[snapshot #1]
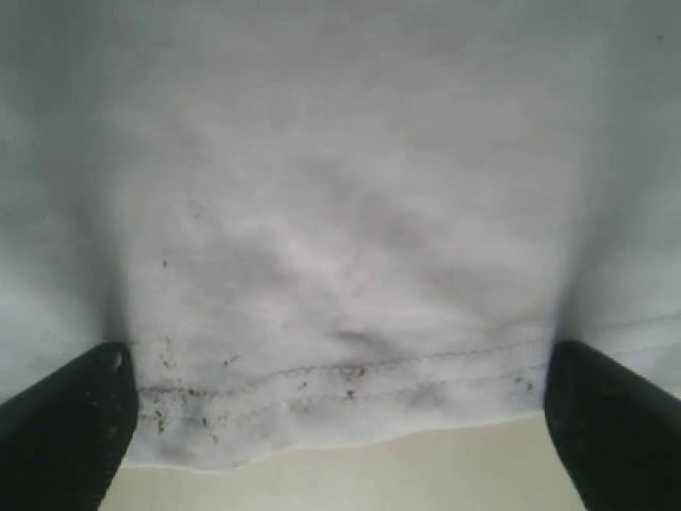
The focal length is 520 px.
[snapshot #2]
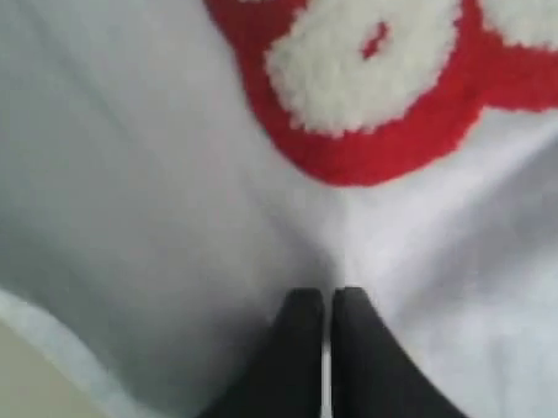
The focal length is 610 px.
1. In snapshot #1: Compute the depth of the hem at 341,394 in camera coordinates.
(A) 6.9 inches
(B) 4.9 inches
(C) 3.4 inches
B
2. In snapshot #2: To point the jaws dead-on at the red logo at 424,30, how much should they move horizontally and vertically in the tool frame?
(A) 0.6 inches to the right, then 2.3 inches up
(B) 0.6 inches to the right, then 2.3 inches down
A
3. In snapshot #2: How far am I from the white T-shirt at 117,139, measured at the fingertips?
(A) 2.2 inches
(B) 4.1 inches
A
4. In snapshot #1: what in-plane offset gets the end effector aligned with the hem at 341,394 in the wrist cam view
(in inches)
0.0 inches to the left, then 0.2 inches down.
